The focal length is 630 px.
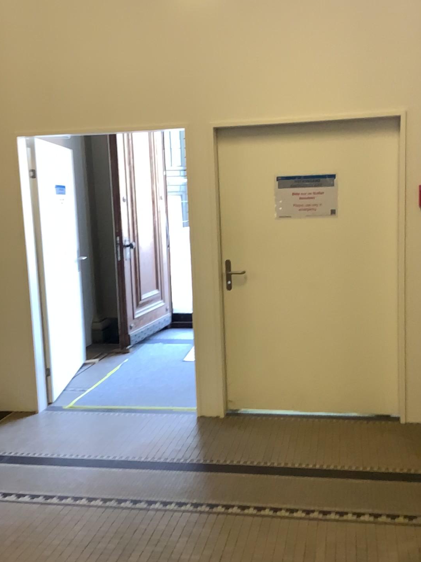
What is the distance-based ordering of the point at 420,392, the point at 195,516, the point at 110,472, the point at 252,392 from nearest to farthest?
the point at 195,516
the point at 110,472
the point at 420,392
the point at 252,392

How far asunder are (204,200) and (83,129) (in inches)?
38.5

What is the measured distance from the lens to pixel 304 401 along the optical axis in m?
4.37

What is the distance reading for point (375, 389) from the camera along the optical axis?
425 centimetres

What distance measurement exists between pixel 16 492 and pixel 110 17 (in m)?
3.01

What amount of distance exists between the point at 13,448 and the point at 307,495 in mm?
1897

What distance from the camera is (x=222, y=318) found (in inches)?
173

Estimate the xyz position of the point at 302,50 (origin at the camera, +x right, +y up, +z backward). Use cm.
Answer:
(58, 146, -394)

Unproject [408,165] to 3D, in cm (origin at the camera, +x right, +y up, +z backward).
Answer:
(125, 73, -389)

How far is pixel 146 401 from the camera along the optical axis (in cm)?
481

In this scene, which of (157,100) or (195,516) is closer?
(195,516)

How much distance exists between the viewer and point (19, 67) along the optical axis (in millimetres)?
4376

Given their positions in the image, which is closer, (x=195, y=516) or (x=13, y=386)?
(x=195, y=516)

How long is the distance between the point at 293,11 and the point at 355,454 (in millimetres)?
2748

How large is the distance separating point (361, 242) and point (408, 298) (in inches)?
18.9

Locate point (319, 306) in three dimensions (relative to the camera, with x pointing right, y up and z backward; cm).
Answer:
(75, -18, -425)

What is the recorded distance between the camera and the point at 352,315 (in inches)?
166

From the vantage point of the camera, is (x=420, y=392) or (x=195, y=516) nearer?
(x=195, y=516)

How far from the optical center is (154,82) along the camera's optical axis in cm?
417

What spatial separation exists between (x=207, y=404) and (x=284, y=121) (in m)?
1.99

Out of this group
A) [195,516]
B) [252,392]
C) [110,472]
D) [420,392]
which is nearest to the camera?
[195,516]

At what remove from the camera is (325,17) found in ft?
12.7

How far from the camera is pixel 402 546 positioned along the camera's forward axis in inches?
106
